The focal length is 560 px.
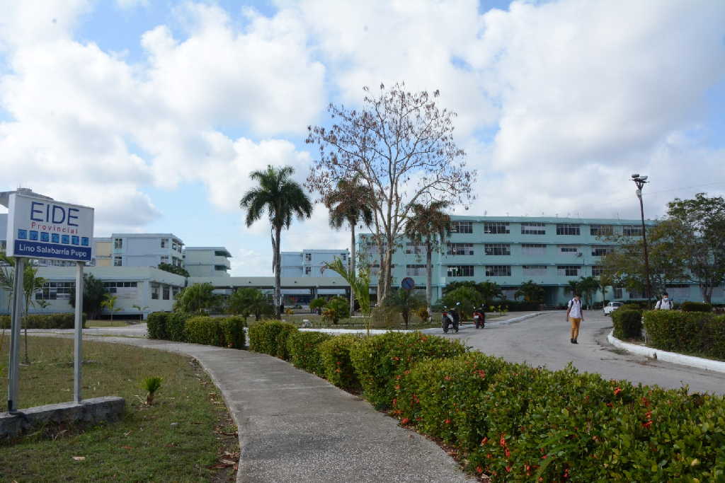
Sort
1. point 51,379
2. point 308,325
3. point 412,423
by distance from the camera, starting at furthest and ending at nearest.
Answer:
point 308,325
point 51,379
point 412,423

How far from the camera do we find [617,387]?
3893 mm

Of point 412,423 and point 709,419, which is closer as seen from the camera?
point 709,419

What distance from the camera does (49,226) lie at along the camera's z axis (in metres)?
6.62

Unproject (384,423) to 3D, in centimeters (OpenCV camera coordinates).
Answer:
(26, 213, 650)

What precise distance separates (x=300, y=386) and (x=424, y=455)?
4.52 metres

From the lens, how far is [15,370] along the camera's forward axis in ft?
20.2

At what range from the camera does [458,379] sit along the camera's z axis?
504 cm

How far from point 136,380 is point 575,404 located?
9239mm

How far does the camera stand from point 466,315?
33969mm

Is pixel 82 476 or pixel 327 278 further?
pixel 327 278

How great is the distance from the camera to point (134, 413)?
7270 millimetres

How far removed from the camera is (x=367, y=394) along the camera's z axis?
7.65 meters

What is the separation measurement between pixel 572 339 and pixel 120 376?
13178 millimetres

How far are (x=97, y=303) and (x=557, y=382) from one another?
59.5m

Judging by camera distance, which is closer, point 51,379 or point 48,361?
point 51,379

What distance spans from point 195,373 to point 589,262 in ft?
205

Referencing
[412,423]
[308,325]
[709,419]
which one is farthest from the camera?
[308,325]

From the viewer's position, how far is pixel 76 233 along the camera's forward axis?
696 centimetres

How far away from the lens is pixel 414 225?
39406 millimetres

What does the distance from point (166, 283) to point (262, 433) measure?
62.7m

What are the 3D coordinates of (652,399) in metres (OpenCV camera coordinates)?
(1.79, 0.98, 3.45)

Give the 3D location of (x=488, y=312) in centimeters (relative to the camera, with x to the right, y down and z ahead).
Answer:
(1219, 694, 5409)
